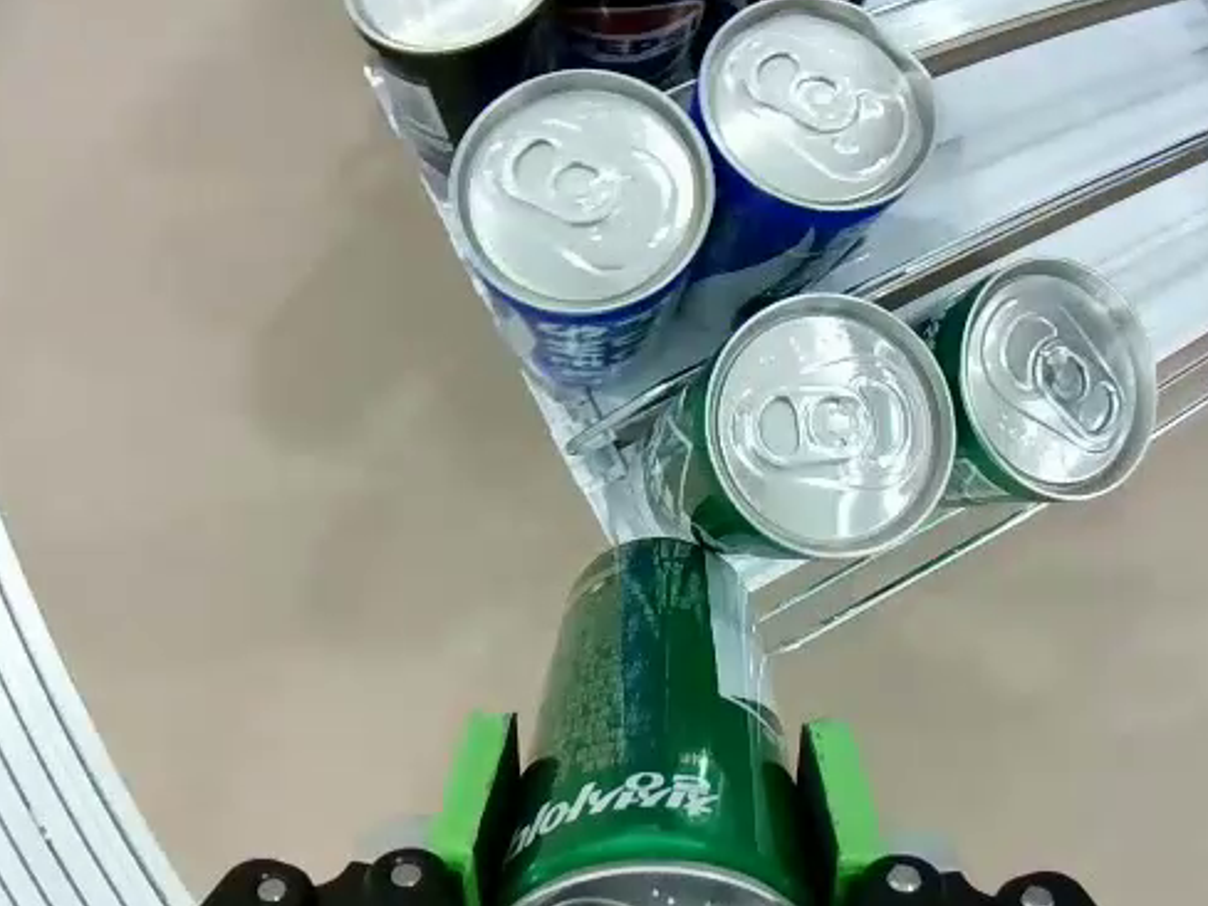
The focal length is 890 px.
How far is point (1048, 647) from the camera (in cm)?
31.7
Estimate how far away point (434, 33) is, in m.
0.182
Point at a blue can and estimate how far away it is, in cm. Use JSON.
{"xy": [815, 110], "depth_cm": 16.9}
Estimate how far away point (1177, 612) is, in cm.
31.9
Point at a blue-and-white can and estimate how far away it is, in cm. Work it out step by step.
Pixel: (582, 174)
Edge pixels: (479, 272), (708, 165)
Size in pixels = √((708 − 479)² + (272 − 165)²) = 253 px
True size ≈ 5.0 cm
Depth = focal length × true size ÷ size in pixels = 890 × 5.0 ÷ 253 = 17.6 cm
